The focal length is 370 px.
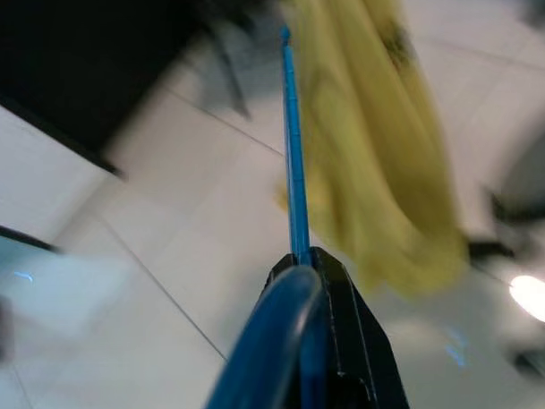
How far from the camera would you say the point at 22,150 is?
0.980 m

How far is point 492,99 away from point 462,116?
0.087 metres

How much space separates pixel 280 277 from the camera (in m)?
0.075

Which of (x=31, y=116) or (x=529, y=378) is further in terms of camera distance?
(x=31, y=116)

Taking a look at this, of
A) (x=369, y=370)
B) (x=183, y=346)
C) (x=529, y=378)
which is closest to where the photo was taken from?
(x=369, y=370)

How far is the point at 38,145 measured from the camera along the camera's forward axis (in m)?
1.000

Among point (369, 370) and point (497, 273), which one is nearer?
point (369, 370)

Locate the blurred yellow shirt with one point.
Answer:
(379, 145)

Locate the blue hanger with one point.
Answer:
[292,173]

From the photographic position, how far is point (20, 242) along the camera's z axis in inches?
42.43

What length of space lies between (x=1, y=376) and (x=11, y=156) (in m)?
0.705

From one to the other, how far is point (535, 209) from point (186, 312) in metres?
0.818

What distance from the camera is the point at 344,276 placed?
89 millimetres

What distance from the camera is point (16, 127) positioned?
0.948 m

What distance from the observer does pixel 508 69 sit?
95.4cm

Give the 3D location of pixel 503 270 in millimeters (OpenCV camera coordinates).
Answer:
(498, 143, 773)

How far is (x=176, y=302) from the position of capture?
1.001 metres

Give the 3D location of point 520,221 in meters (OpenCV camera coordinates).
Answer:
(0.385, 0.026, 0.557)

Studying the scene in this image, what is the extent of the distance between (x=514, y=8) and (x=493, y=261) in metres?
0.742
